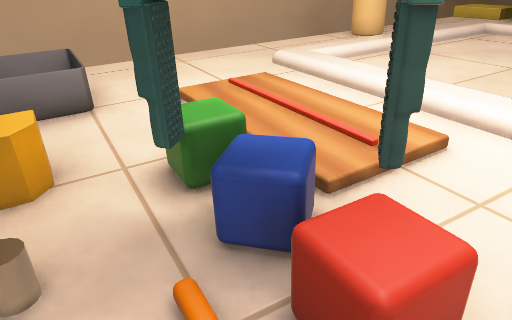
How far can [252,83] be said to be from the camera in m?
0.468

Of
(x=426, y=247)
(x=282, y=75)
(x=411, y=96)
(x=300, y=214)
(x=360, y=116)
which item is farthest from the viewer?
(x=282, y=75)

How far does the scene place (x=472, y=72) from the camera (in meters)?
0.522

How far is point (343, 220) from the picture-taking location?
0.145 meters

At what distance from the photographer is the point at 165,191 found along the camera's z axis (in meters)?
0.267

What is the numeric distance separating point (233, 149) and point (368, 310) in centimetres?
11.5

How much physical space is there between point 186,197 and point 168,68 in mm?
95

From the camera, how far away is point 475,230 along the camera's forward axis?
0.707 feet

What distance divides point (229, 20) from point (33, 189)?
0.861 metres

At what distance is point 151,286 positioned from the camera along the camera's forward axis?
0.186m

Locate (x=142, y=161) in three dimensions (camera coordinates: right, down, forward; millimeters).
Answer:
(-93, 1, 311)

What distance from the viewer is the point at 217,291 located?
0.595 ft

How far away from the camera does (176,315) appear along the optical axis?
0.170 meters

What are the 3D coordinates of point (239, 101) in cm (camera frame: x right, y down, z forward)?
(-1.8, -6.3, 40.6)

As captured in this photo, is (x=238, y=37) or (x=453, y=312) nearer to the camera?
(x=453, y=312)

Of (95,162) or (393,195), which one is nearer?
(393,195)

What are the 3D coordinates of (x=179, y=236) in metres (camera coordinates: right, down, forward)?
(-0.045, 0.045, 0.221)

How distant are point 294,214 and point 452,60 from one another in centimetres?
52.7

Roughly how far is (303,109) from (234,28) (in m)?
0.755

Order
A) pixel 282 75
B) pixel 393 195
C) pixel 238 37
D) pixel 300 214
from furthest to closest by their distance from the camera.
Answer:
pixel 238 37, pixel 282 75, pixel 393 195, pixel 300 214

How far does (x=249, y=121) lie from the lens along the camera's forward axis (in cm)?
35.1

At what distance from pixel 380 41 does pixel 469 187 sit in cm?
47.6
